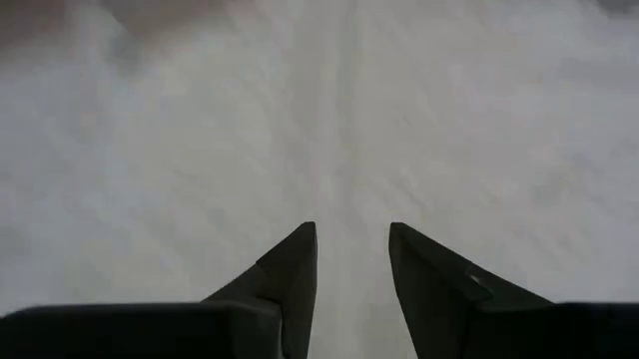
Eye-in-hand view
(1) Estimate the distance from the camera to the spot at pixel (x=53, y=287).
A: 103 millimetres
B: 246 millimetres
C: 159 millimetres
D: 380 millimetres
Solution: C
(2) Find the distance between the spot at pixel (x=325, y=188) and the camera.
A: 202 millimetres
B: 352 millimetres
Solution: A
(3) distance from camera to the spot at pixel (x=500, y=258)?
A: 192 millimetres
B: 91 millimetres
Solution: A
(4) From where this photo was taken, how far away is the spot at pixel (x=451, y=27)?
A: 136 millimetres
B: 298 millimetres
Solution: B
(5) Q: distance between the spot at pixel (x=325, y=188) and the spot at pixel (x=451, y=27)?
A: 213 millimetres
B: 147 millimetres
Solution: A
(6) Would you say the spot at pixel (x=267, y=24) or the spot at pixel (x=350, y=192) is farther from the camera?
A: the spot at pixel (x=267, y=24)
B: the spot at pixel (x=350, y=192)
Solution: A
